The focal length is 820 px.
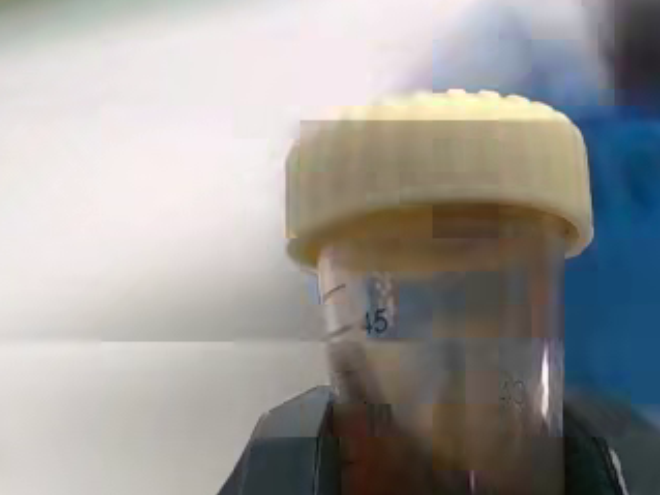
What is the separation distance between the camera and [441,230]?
78 mm

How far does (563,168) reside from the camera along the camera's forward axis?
0.082 m

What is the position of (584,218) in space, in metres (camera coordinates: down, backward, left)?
(-0.003, -0.084, -0.026)

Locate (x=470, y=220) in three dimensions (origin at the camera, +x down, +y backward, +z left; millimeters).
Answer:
(-2, -78, -13)

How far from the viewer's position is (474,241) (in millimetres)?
78

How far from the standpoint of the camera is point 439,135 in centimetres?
7.8

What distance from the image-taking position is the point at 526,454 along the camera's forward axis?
0.076 m

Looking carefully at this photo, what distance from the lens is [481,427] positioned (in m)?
0.076

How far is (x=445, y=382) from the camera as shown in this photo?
7.7 cm

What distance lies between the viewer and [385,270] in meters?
0.080

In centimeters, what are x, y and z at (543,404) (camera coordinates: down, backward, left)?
(1.5, -7.8, -2.1)

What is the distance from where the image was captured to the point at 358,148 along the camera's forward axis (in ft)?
0.264
